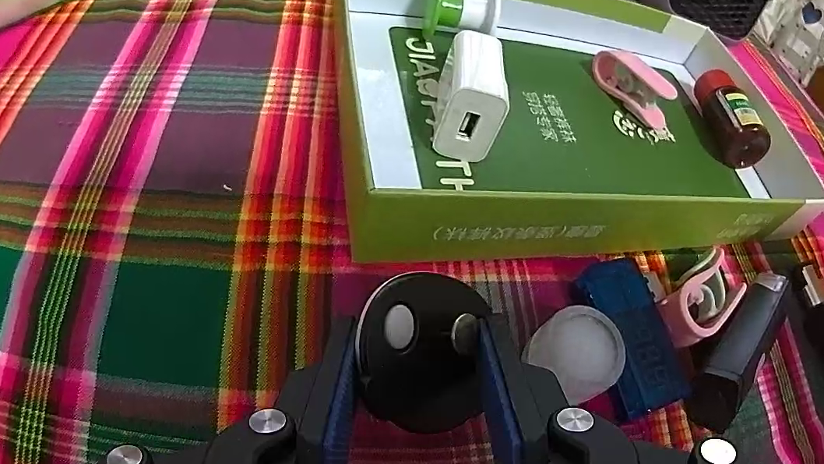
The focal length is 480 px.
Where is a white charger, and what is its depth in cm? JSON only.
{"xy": [470, 112], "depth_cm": 16.3}
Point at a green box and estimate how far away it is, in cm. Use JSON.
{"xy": [573, 179], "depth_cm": 18.5}
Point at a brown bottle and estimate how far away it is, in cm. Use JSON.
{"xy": [742, 141], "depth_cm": 20.7}
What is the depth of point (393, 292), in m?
0.11
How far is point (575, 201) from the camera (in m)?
0.13
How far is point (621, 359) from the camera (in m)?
0.12
